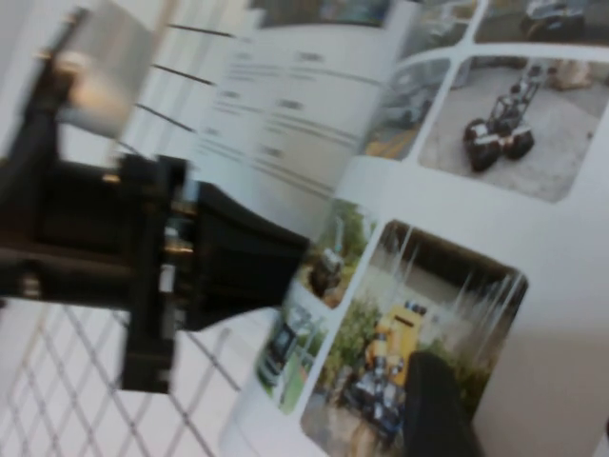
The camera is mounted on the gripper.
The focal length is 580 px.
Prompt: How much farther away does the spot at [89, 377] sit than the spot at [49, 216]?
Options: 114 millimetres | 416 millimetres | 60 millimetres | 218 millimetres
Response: 218 millimetres

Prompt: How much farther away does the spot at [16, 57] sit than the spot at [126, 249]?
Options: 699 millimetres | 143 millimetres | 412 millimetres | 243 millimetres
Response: 699 millimetres

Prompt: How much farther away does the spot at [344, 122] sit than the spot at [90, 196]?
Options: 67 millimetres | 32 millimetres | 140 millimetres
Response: 67 millimetres

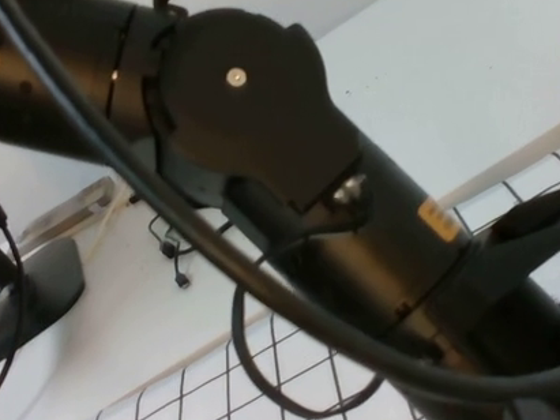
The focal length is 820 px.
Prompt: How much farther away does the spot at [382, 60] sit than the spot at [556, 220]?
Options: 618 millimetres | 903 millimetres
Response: 618 millimetres

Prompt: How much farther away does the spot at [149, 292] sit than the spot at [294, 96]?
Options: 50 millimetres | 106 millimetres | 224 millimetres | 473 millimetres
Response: 473 millimetres

